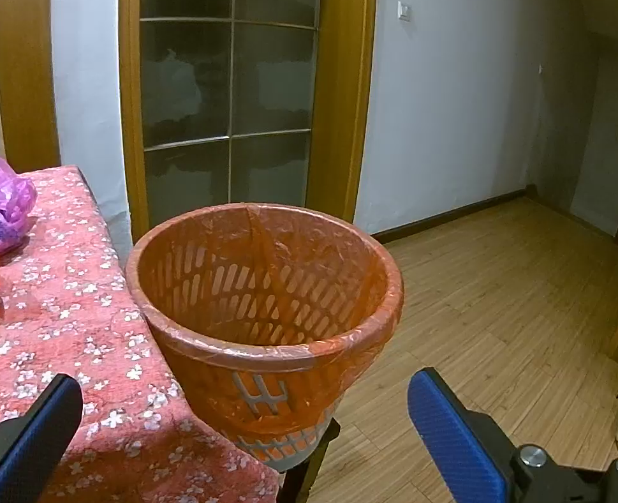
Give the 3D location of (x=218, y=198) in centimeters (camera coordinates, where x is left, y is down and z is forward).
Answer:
(39.7, -23.5, 170.2)

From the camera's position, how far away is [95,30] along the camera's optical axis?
84.3 cm

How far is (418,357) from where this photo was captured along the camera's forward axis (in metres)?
1.389

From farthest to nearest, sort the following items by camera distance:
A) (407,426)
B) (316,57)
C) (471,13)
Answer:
(471,13) → (316,57) → (407,426)

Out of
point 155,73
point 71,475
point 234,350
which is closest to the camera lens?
point 71,475

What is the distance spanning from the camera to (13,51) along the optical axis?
70.8 cm

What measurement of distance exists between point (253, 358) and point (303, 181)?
1753mm

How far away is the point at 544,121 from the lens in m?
3.172

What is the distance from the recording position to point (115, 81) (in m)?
0.952

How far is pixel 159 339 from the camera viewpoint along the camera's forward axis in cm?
28.5

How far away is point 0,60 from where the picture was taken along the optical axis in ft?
2.280

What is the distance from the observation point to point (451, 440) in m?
0.087

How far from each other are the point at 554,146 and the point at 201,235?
4297mm

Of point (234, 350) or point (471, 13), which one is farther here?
point (471, 13)

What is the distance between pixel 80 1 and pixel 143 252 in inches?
35.34

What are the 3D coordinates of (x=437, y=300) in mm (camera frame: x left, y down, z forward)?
(-590, 218, 1723)

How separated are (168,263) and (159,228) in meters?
0.043

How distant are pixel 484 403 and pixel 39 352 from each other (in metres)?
1.347

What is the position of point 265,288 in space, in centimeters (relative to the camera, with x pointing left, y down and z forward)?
(6.1, 5.1, 54.9)

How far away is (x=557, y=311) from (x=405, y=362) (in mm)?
1076

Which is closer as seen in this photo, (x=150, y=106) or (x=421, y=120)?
(x=150, y=106)

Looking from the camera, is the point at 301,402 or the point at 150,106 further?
the point at 150,106

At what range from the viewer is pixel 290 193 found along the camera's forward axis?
6.429 ft
